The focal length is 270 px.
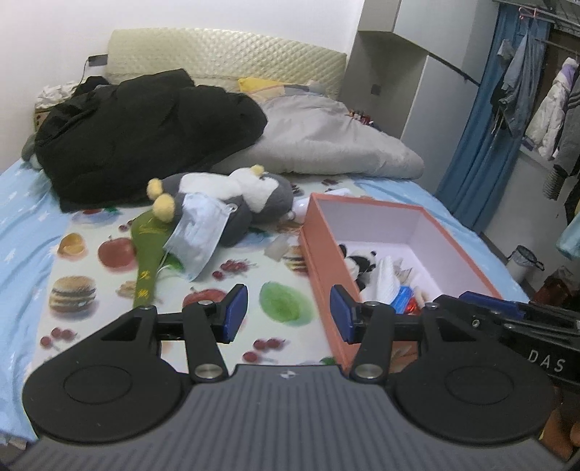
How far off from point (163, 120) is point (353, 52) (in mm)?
1858

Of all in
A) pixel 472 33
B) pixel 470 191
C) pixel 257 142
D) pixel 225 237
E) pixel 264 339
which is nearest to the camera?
pixel 264 339

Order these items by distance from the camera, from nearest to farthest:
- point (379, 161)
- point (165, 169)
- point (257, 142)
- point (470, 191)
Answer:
1. point (165, 169)
2. point (257, 142)
3. point (379, 161)
4. point (470, 191)

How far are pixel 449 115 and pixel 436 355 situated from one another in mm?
2456

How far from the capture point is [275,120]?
1.018m

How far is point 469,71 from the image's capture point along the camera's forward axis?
5.352 ft

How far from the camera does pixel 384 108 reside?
2.058m

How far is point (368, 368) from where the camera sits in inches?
2.40

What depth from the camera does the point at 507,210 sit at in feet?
5.977

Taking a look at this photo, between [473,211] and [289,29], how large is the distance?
85.44 inches

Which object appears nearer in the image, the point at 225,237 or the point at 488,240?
the point at 225,237

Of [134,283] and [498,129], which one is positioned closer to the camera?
[134,283]

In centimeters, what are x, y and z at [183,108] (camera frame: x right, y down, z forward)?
(-27.7, -31.3, 62.9)

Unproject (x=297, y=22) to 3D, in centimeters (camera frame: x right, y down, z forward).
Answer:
(6.1, -156.3, 163.8)

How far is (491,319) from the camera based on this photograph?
114mm

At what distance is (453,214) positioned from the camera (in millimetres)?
2219

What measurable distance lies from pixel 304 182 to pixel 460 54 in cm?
191.7

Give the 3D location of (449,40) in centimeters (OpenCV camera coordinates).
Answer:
(122.1, -142.7, 142.8)

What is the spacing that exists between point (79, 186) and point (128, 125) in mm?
195

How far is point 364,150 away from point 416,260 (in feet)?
1.567

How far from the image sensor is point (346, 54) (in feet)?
5.990

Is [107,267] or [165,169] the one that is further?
[165,169]

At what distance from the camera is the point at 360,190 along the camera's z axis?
90.6cm
